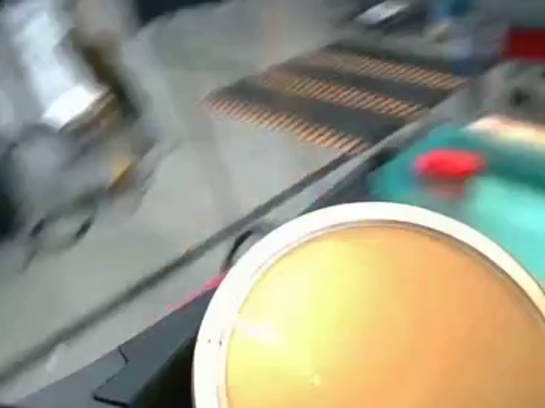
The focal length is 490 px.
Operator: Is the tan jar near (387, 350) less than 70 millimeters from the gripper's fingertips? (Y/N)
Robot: Y
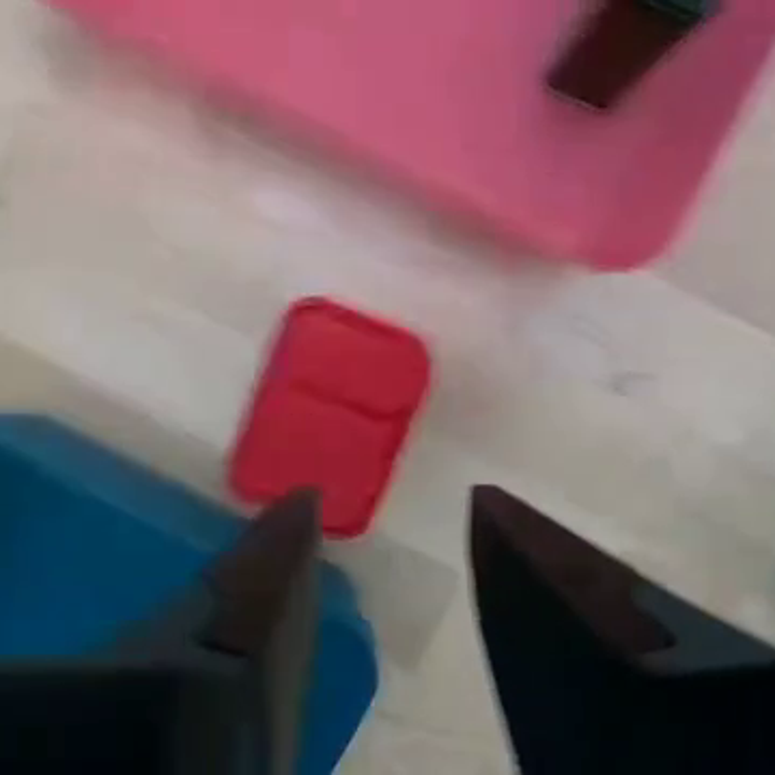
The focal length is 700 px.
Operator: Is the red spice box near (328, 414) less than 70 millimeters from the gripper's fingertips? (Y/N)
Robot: N
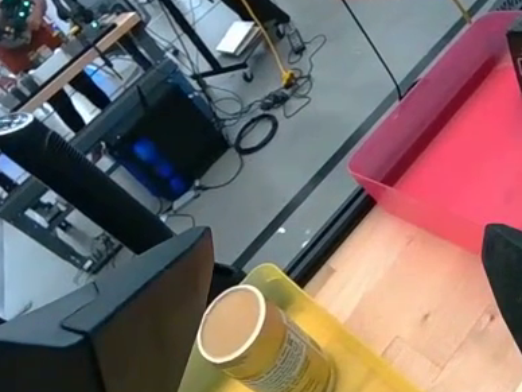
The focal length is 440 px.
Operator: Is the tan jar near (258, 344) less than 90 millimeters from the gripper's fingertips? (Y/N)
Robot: N
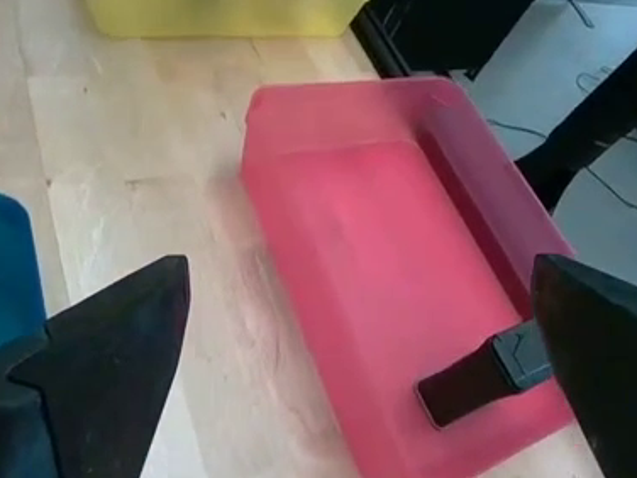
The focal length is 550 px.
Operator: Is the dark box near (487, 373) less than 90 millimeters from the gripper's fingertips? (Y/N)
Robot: N
